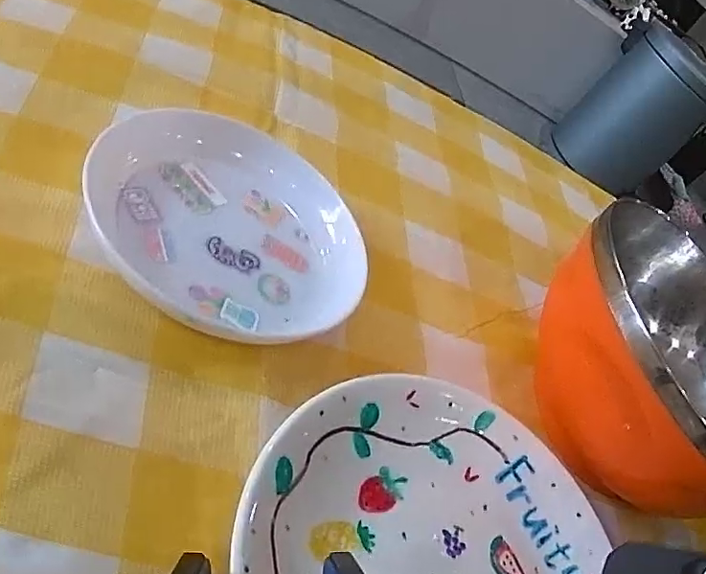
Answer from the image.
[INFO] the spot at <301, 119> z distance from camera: 29.6 cm
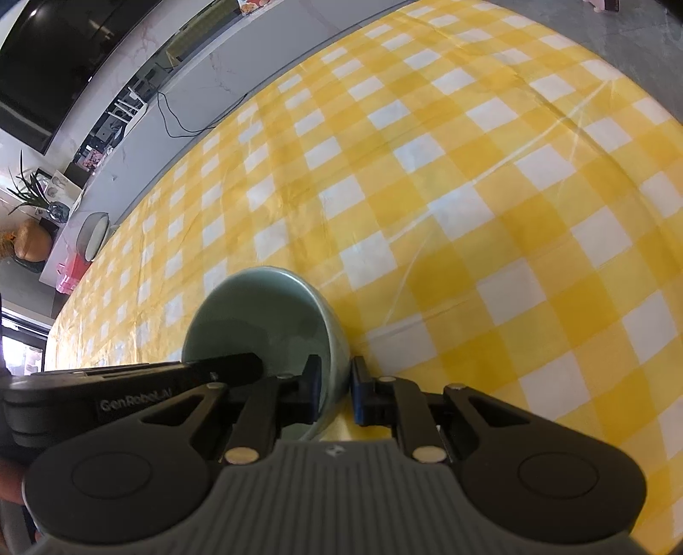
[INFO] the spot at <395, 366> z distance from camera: 15.9 cm
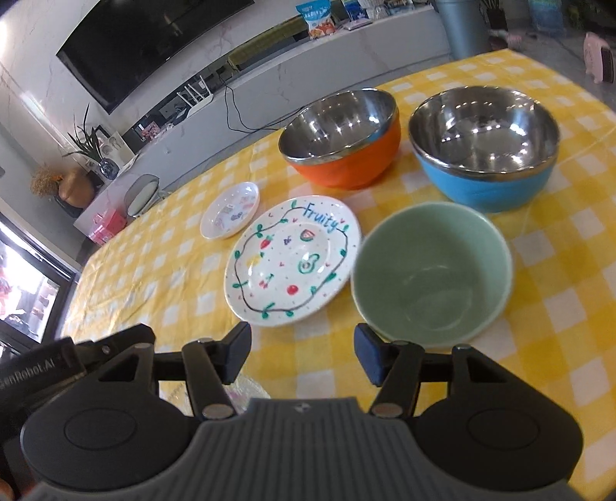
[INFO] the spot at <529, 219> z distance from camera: 17.6 cm
